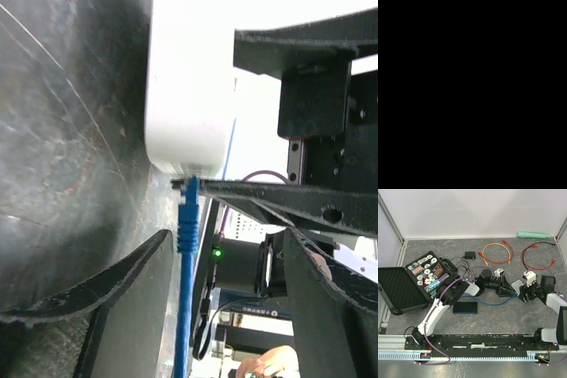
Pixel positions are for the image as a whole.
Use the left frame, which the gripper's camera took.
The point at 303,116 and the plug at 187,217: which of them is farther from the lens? The point at 303,116 sits farther back.
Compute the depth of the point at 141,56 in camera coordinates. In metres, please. About 0.138 m.
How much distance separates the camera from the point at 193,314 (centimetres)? Close to 37.4 cm.
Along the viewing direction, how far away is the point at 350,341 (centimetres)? 5.7 cm from the camera.
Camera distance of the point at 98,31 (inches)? 4.1 in or so.
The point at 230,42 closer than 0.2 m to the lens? yep
